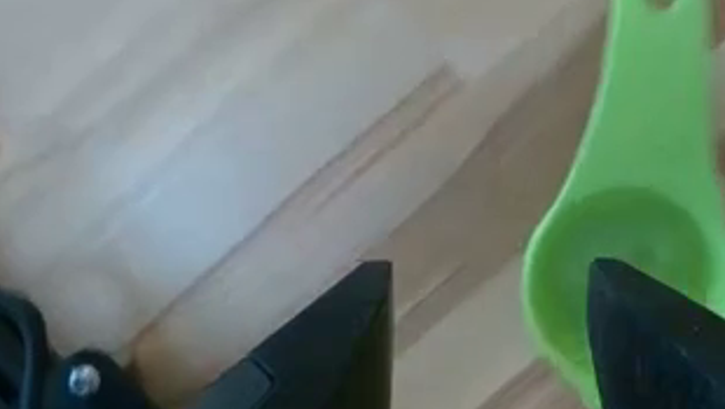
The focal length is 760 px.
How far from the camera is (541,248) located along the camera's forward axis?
0.228 meters

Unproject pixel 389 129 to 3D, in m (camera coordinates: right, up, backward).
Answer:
(0.010, 0.026, -0.263)

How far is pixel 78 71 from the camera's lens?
0.894ft

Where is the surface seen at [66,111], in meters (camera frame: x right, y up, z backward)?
(-0.103, 0.033, -0.275)

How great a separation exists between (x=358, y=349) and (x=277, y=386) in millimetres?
11

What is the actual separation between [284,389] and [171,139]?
0.704ft

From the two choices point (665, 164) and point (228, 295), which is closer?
point (665, 164)

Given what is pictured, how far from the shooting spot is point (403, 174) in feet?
0.868

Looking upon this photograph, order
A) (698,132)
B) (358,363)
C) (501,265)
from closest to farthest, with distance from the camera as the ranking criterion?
(358,363)
(698,132)
(501,265)

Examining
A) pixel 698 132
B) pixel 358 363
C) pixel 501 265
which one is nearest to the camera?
pixel 358 363

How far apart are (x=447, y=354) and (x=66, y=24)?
0.579 ft

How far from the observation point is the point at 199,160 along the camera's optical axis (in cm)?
27.2

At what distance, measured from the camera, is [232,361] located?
0.279 metres

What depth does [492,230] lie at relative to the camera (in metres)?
0.263

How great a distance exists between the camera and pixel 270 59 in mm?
265

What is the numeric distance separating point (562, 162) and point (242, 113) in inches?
4.44

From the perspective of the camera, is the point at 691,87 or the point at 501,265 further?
the point at 501,265

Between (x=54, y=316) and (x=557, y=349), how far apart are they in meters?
0.178

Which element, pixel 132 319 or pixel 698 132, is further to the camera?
pixel 132 319

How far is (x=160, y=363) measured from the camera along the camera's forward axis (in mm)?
282

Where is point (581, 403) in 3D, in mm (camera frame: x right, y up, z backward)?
(78, -71, -267)

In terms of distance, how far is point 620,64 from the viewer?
22.4 centimetres

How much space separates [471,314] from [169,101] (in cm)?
12.9
